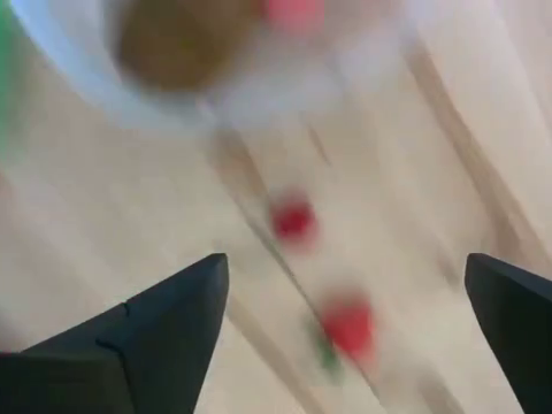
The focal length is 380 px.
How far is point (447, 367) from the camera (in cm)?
25.2
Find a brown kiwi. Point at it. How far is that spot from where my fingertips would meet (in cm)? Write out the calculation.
Where the fingertips would meet: pixel (359, 271), depth ~ 10.9 cm
Brown kiwi: pixel (182, 35), depth ~ 17.8 cm
Forward = object depth - fingertip depth = 17.8 - 10.9 = 6.9 cm
Right of the fingertips ~ -7.8 cm
Down from the fingertips ~ -10.1 cm
Straight-line distance = sqrt(forward**2 + right**2 + down**2) = sqrt(6.9**2 + (-7.8)**2 + (-10.1)**2) = 14.5 cm
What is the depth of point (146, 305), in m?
0.072
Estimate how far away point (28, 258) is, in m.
0.200
